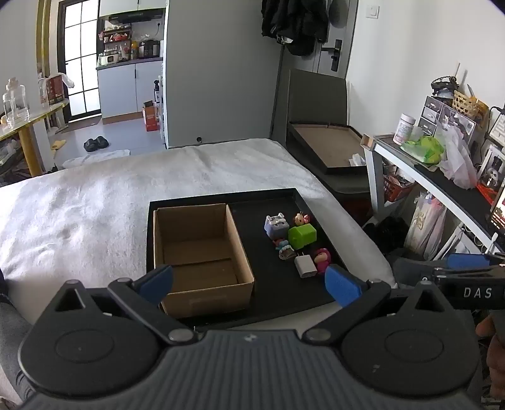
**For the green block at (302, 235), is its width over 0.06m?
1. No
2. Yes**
1

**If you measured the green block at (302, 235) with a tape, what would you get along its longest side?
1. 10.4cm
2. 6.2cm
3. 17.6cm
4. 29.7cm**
2

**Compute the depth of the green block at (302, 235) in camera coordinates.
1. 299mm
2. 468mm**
2

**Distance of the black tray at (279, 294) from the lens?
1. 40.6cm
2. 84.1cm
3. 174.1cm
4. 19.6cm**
1

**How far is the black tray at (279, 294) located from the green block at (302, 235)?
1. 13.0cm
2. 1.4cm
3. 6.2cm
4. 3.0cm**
1

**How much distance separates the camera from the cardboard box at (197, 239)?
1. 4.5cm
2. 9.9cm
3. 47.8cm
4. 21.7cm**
3

